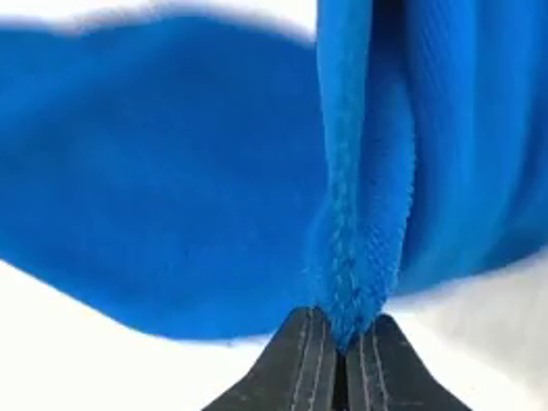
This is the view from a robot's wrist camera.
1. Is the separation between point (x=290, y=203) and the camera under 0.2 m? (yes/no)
no
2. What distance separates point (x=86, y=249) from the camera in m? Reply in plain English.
Along the camera's viewing axis, point (x=86, y=249) is 0.30 m out.
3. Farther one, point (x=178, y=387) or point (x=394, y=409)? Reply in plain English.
Of the pair point (x=178, y=387) and point (x=394, y=409), the one farther out is point (x=178, y=387).
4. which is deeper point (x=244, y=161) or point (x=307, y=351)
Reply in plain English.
Between point (x=307, y=351) and point (x=244, y=161), the one that lies farther from the camera is point (x=244, y=161).
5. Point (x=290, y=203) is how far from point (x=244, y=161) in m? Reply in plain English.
Taking depth into account, point (x=244, y=161) and point (x=290, y=203) are 0.02 m apart.
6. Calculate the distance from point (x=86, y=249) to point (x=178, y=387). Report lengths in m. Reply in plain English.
The distance separating point (x=86, y=249) and point (x=178, y=387) is roughly 0.06 m.
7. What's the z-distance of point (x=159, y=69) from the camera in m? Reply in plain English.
The depth of point (x=159, y=69) is 0.29 m.
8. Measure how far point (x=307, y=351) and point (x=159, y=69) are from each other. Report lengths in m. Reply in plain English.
A straight line from point (x=307, y=351) to point (x=159, y=69) would be 0.19 m long.
